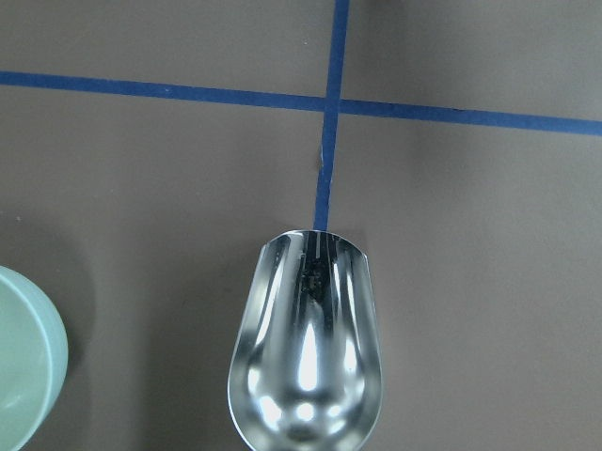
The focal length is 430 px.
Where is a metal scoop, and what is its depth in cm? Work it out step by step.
Location: (306, 384)
Endpoints: (237, 340), (377, 340)
Size in the image = 377 - 237 = 140 px
True size: about 9.2 cm
Depth = focal length * true size / size in the image = 430 * 9.2 / 140 = 28.3 cm
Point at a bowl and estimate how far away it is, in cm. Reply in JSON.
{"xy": [34, 352], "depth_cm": 31.2}
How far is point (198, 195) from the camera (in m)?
0.310
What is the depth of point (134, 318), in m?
0.313
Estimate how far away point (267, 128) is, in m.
0.307
